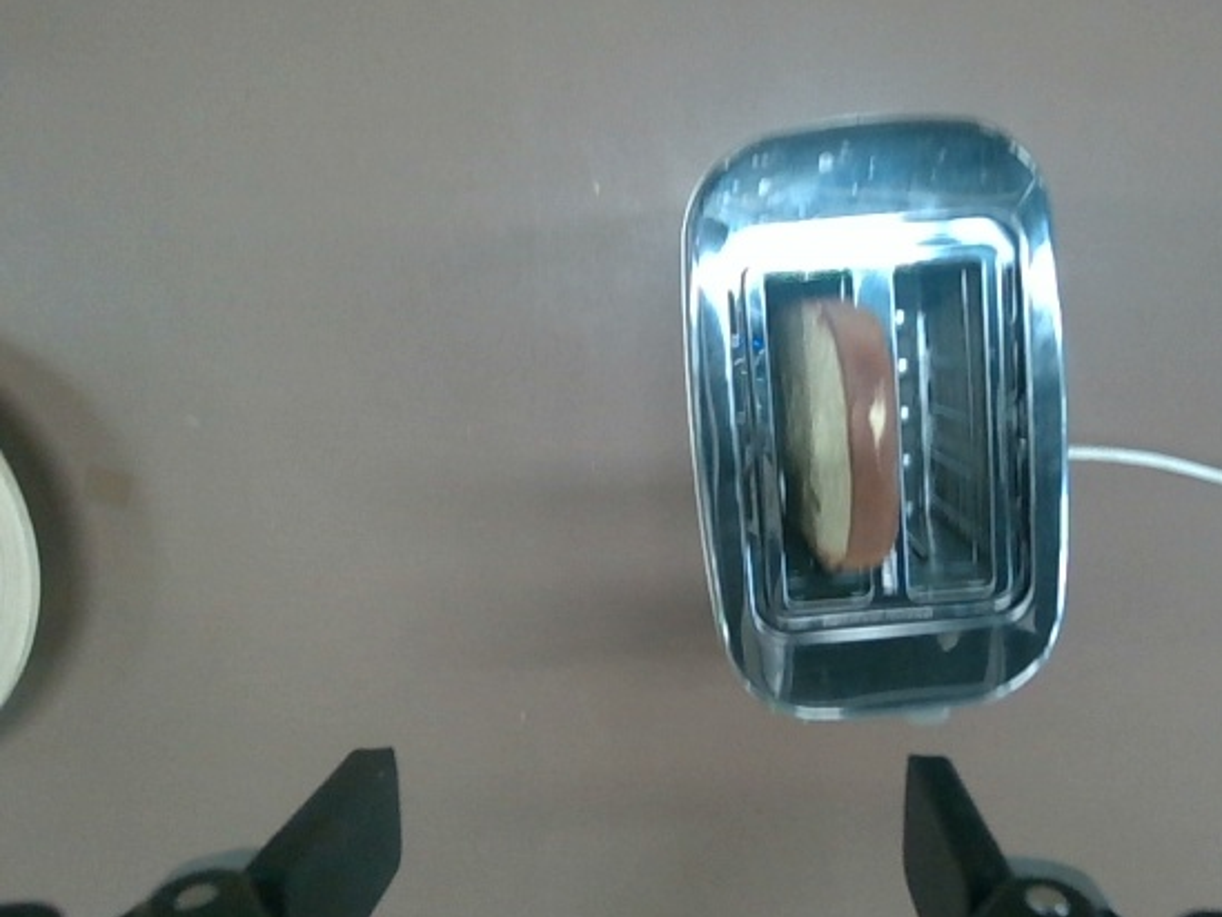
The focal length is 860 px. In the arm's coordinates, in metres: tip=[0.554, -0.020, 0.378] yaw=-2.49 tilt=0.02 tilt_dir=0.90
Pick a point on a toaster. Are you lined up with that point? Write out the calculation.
Toaster: pixel (869, 181)
Spot straight below the gripper: (697, 543)
Offset right in the image ≈ 0.071 m
Offset up in the image ≈ 0.149 m
Image right, in the arm's axes = (cos(yaw), sin(yaw)) = (cos(-2.49), sin(-2.49)) = (-0.795, -0.606)
Image up, in the arm's axes = (-sin(yaw), cos(yaw)) = (0.606, -0.795)
Move = offset right × image right + offset up × image up = 0.071 × (-0.795, -0.606) + 0.149 × (0.606, -0.795) = (0.034, -0.161) m
Goal = tip + move = (0.554, -0.020) + (0.034, -0.161) = (0.588, -0.181) m
Distance to move = √(0.034² + (-0.161)²) = 0.165 m
Lined up (within 0.02 m)? 0.165 ≥ 0.02, so no
